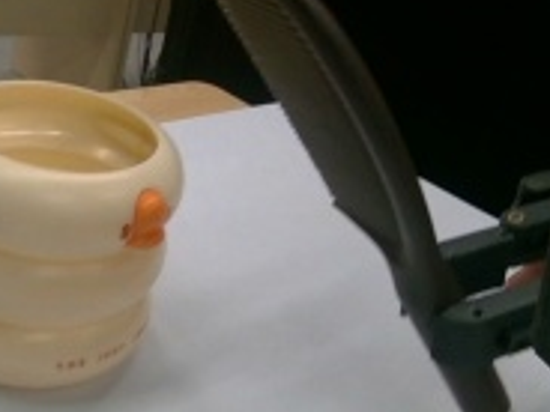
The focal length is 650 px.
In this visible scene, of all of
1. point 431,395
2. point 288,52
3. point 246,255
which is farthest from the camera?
point 246,255

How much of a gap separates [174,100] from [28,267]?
40.9cm

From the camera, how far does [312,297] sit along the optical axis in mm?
372

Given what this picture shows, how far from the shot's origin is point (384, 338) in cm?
35.8

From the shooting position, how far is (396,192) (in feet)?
0.56

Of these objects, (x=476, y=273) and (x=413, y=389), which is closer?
(x=476, y=273)

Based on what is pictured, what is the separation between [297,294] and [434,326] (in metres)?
0.17

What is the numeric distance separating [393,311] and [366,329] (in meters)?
0.03

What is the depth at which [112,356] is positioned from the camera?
0.844 feet

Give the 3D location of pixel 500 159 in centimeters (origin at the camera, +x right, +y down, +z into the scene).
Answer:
(39.6, -8.2, 122.9)

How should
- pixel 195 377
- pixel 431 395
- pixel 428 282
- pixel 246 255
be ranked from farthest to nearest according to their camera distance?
1. pixel 246 255
2. pixel 431 395
3. pixel 195 377
4. pixel 428 282

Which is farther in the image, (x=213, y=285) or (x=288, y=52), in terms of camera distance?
(x=213, y=285)

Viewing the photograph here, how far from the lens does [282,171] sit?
500mm

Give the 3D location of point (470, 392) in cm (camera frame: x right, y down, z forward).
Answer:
(6.7, 6.5, 23.4)

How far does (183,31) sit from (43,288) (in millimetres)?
1389

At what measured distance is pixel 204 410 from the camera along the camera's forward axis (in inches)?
10.81

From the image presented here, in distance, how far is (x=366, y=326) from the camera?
36.2 centimetres

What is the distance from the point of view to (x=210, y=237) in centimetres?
39.4

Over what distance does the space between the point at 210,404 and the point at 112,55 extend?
1.76m

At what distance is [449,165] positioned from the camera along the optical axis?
1.29 m

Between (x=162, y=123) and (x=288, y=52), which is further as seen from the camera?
(x=162, y=123)

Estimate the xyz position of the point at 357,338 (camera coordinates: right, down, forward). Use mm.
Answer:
(42, 70, 350)

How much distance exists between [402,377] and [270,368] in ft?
0.23
